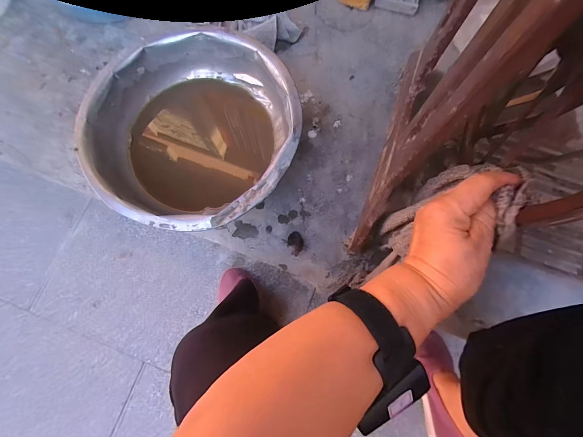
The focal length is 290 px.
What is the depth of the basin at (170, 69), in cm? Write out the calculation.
Edge pixels: (74, 130), (301, 130)
True size: about 41.9 cm
Size in pixels = 301 - 74 = 227 px
Depth = focal length * true size / size in pixels = 290 * 41.9 / 227 = 53.5 cm
